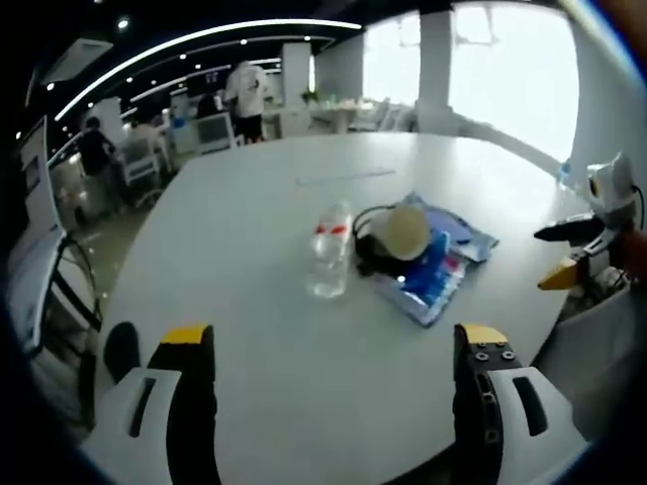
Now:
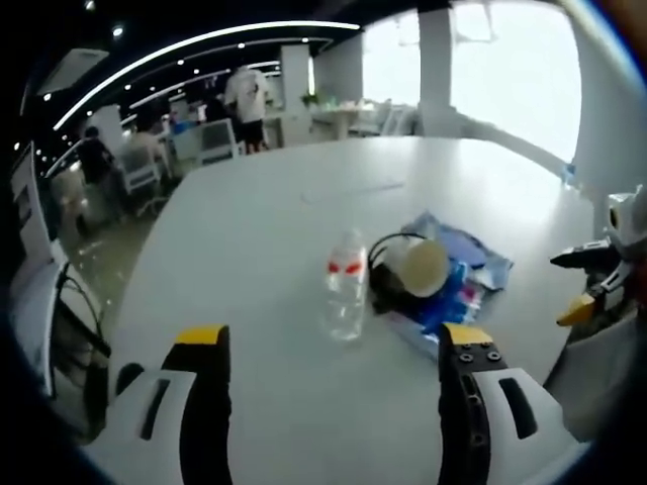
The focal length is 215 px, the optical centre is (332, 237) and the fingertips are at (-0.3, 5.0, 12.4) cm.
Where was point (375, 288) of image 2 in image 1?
[361, 253]
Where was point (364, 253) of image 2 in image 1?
[349, 219]
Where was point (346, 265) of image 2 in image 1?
[332, 227]
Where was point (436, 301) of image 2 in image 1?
[419, 267]
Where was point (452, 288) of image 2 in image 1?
[435, 257]
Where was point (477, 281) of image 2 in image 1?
[461, 253]
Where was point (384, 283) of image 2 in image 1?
[369, 249]
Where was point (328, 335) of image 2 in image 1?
[313, 295]
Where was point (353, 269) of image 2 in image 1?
[338, 230]
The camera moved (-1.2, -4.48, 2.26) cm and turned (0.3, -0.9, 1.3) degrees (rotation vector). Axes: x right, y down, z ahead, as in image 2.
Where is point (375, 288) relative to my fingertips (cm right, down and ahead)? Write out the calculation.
Same point in image 1: (361, 253)
Lens distortion: small
Without the rotation = (361, 253) rotated by (-0.3, 0.9, -1.3) degrees = (365, 253)
Shift in y = 253 - 288 = -35 px
Pixels from centre = 253 - 237 = 16 px
Depth = (focal length * move down - pixels from centre * move ahead) / shift = (215 * (-4.48) - 16 * 2.26) / (-35) = (-963.2 - 36.16) / (-35) = -999.36 / (-35) = 28.6 cm
Right of the camera: about 6.0 cm
Down from the camera: about 7.0 cm
From the fingertips = (right, down, depth) - fingertips = (6.0, 7.0, 28.6) - (-0.3, 5.0, 12.4) = (6.3, 2.0, 16.2) cm
Between the fingers? no
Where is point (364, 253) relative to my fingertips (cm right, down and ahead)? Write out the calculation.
Same point in image 1: (349, 219)
Lens distortion: small
Without the rotation = (349, 219) rotated by (-0.3, 0.9, -1.3) degrees = (352, 220)
Shift in y = 220 - 253 = -33 px
Pixels from centre = 220 - 237 = -17 px
Depth = (focal length * move down - pixels from centre * move ahead) / shift = (215 * (-4.48) - (-17) * 2.26) / (-33) = (-963.2 - (-38.42)) / (-33) = -924.78 / (-33) = 28.0 cm
Right of the camera = (x - centre x) * depth / focal length = (364 - 332) * 28.0 / 215 = 4.2 cm
Down from the camera = (y - centre y) * depth / focal length = (253 - 237) * 28.0 / 215 = 2.1 cm
From the fingertips = (right, down, depth) - fingertips = (4.2, 2.1, 28.0) - (-0.3, 5.0, 12.4) = (4.5, -2.9, 15.6) cm
Between the fingers? no
